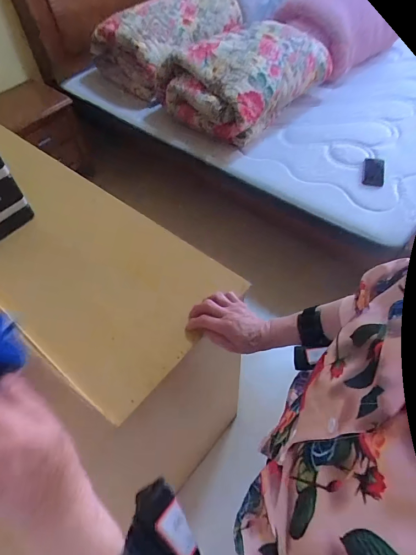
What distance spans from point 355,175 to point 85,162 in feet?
4.018

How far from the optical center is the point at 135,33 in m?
1.418

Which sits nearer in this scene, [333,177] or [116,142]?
[333,177]

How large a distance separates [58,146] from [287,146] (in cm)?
105.9

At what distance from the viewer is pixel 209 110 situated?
4.380ft

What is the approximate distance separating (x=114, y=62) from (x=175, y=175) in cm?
62.4

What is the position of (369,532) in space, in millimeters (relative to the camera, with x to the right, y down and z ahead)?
(101, 159, 220)

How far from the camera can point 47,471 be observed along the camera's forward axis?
236 millimetres

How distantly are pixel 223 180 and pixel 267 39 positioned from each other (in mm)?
529

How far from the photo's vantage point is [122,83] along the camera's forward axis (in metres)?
1.647

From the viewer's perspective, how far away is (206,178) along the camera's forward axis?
1.414m

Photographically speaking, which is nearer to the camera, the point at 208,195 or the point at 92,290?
the point at 92,290

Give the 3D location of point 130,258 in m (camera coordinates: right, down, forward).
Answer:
(-0.179, -0.044, 0.818)

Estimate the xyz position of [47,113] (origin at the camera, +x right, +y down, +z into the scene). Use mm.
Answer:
(-722, -737, 1582)

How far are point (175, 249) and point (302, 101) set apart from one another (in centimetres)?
107.2

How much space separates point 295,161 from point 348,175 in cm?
20.2

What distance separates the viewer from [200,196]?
1.425 metres

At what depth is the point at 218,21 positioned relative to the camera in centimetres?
149.2

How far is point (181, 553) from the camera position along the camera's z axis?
274 millimetres

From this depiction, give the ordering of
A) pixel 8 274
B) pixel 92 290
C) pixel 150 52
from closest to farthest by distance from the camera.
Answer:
1. pixel 8 274
2. pixel 92 290
3. pixel 150 52

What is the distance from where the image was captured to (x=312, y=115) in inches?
59.65

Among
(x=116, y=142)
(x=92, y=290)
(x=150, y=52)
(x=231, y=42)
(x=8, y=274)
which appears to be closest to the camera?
(x=8, y=274)
